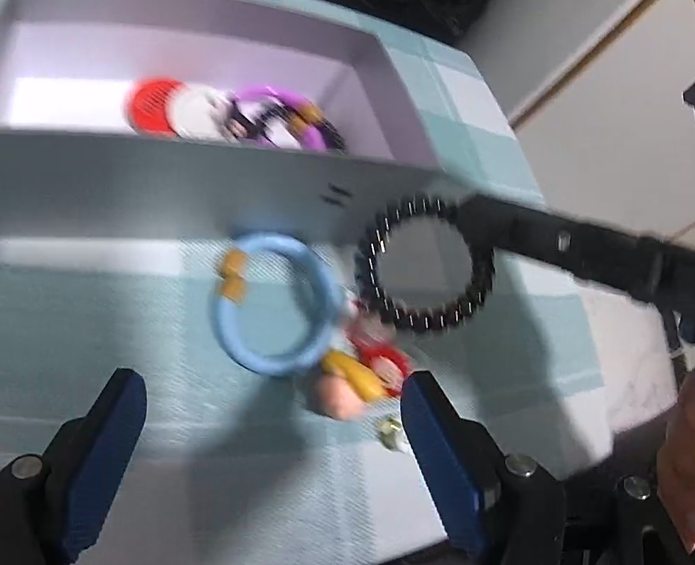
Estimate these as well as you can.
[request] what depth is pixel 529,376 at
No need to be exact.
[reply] 244 mm.
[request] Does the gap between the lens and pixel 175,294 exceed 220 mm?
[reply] Nope.
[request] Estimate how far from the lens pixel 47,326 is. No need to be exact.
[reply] 129 mm.
